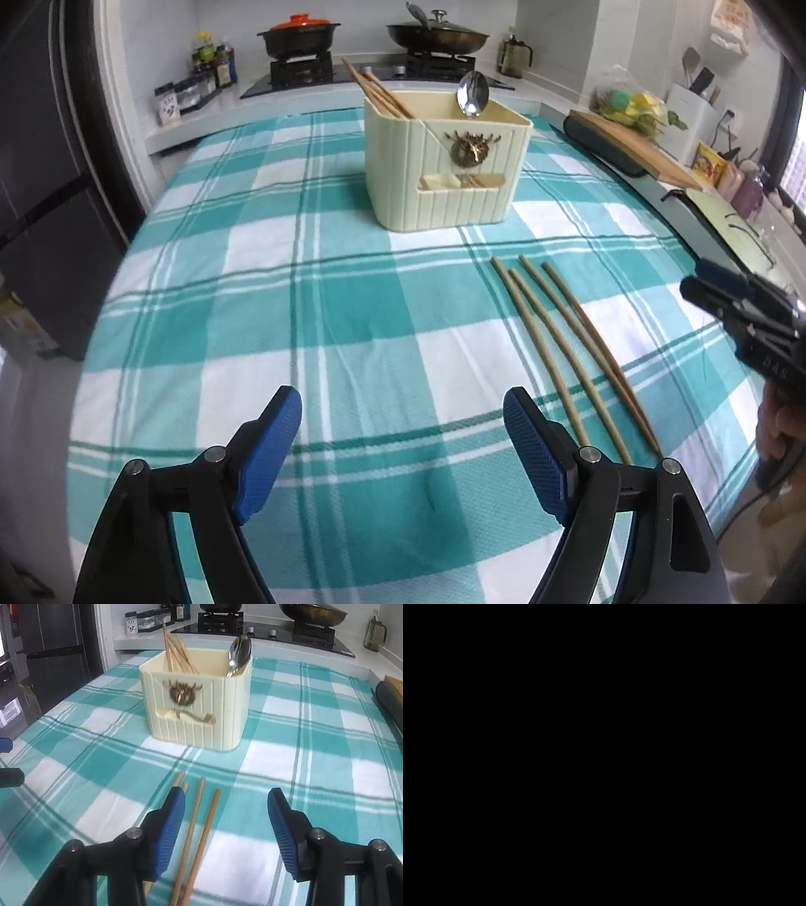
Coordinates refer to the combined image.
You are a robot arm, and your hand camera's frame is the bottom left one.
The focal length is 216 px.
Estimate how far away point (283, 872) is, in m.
0.18
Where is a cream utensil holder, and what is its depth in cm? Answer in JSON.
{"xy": [196, 699], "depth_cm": 28.4}
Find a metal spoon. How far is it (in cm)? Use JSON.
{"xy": [239, 655], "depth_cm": 33.5}
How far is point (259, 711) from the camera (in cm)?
42.8
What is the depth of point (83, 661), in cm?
81.2
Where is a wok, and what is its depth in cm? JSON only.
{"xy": [311, 611], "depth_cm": 67.6}
